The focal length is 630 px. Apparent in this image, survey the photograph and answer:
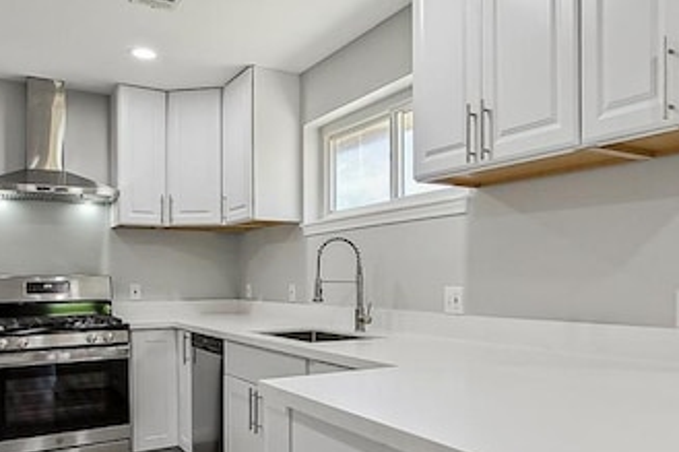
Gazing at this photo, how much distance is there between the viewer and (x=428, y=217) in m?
2.80

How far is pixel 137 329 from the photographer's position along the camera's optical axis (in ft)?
12.6

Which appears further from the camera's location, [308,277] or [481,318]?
[308,277]

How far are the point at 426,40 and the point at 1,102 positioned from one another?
3.15m

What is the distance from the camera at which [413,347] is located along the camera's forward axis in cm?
233

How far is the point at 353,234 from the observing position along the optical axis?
3.40 m

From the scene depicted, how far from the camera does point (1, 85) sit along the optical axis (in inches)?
167

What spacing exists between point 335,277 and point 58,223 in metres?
2.02

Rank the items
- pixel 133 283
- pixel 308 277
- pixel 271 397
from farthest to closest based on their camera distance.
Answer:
pixel 133 283 → pixel 308 277 → pixel 271 397

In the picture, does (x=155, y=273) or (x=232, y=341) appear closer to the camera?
(x=232, y=341)

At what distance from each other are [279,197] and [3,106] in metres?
1.90

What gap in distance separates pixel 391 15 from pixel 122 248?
2.55 meters

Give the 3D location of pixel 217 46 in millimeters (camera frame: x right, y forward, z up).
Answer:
(-657, 3574, 976)

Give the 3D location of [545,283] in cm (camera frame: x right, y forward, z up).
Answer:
(73, 216, -21)

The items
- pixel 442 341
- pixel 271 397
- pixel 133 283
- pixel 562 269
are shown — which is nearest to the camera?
pixel 271 397

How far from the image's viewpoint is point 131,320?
4.25m

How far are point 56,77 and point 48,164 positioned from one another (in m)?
0.56

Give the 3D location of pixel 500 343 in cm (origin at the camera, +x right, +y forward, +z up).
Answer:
(61, 230, -45)

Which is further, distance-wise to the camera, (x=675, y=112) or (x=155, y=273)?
(x=155, y=273)

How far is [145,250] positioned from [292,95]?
1.58 m

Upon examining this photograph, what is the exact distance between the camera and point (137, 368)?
3.85 metres

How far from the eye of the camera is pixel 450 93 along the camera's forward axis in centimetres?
213

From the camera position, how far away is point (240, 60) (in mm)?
3803
